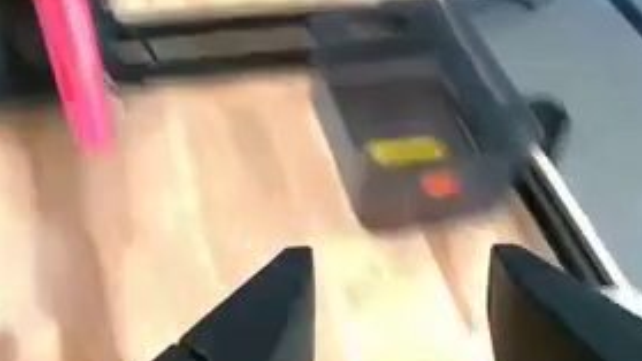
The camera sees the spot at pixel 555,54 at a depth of 2201 mm.
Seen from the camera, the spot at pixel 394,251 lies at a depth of 560 mm.
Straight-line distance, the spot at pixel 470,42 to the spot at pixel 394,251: 229 mm.
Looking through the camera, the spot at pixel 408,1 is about 712 mm away.
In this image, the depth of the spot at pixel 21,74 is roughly 615 mm.
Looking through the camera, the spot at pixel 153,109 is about 634 mm away.
